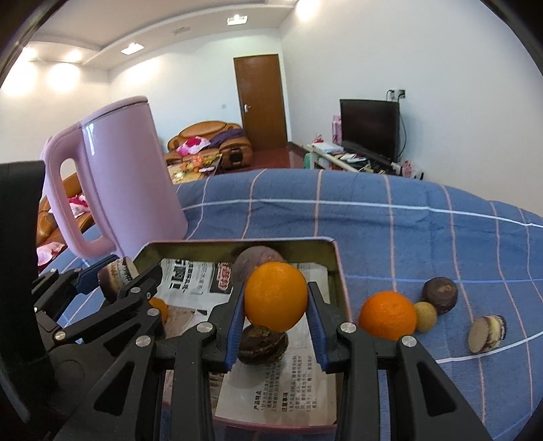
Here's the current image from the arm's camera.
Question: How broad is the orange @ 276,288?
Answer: 3.2 centimeters

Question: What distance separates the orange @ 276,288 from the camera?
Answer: 9.9 centimeters

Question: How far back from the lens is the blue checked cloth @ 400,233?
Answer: 20.7 centimeters

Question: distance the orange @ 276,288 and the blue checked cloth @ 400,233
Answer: 18.2 centimeters

